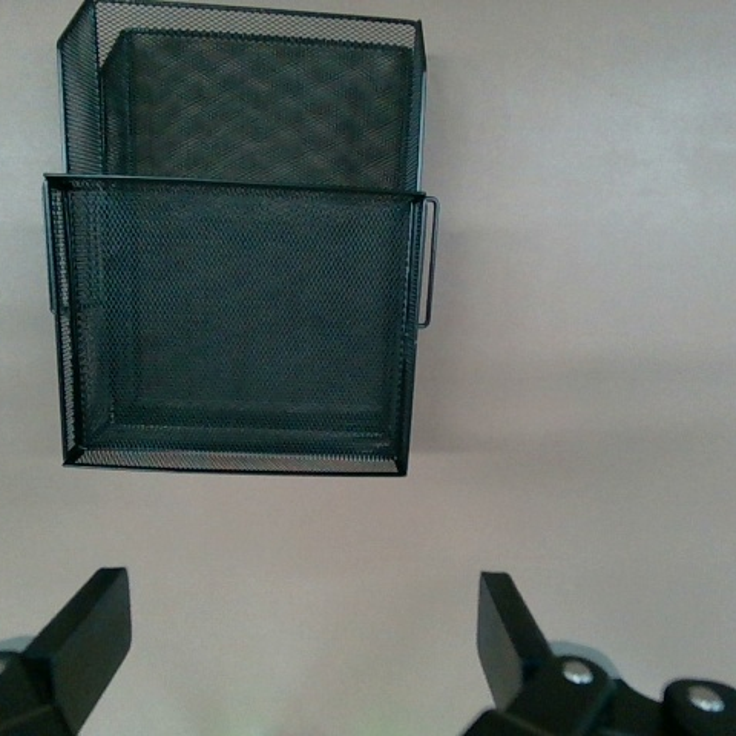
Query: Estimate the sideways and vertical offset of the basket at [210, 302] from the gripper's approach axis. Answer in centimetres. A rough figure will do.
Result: 11 cm left; 8 cm up
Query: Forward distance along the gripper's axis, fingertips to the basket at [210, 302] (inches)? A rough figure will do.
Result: ~15 in
